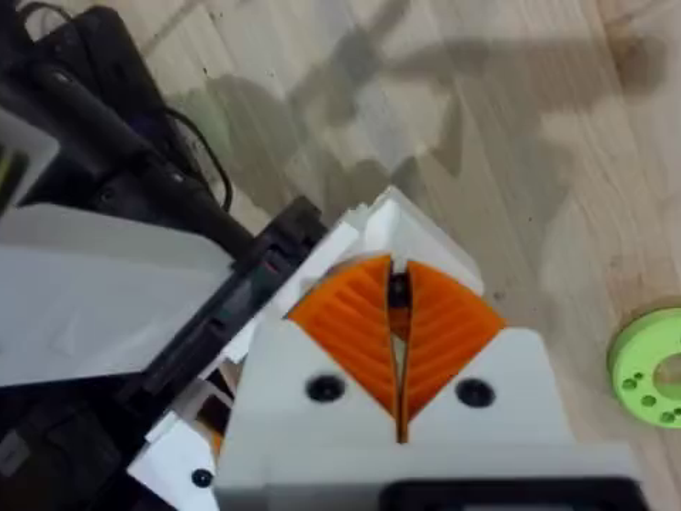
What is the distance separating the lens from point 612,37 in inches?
11.76

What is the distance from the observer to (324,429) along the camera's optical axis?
127 millimetres

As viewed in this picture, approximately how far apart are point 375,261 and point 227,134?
0.722 ft

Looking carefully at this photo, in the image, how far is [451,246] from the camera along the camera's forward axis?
211mm

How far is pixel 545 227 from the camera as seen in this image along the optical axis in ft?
1.134

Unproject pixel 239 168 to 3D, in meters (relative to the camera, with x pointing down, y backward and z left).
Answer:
(-0.063, -0.382, 0.073)

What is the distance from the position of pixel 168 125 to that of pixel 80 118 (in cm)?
17.7

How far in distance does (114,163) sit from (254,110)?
18.0 cm

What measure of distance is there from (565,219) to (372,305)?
0.226m

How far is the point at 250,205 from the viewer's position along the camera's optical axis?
0.390 m

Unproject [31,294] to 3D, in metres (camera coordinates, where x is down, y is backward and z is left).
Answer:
(0.010, -0.140, 0.078)

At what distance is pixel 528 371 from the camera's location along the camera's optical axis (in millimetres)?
142

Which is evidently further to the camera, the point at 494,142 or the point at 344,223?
the point at 494,142

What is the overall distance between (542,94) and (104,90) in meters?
0.291

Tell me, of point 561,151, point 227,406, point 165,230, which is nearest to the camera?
point 165,230

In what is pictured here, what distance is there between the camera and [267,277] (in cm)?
19.2

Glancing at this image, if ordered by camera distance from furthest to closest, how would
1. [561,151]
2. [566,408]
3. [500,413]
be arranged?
[566,408] → [561,151] → [500,413]

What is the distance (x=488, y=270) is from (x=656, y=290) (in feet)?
0.377

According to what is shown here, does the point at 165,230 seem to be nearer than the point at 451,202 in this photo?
Yes

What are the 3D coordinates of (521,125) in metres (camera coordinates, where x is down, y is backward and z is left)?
(-0.085, -0.328, -0.118)

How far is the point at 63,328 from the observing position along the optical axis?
0.517ft

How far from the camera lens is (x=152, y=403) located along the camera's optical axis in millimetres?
228

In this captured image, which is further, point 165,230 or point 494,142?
point 494,142
